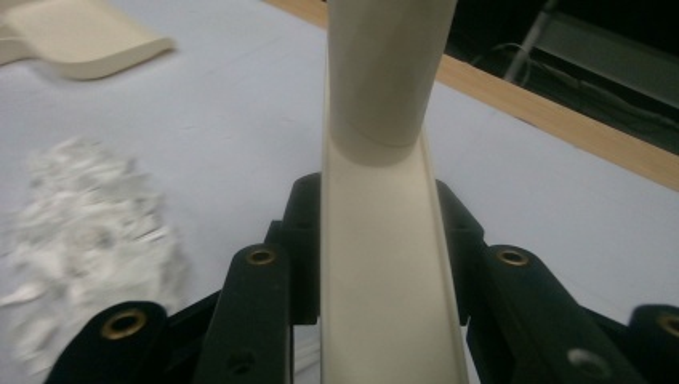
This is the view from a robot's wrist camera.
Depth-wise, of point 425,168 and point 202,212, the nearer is point 425,168.
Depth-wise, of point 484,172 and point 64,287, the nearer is point 64,287.
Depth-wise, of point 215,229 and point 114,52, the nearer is point 215,229.
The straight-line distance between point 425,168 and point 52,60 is 35 cm.
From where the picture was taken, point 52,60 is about 29 cm away.
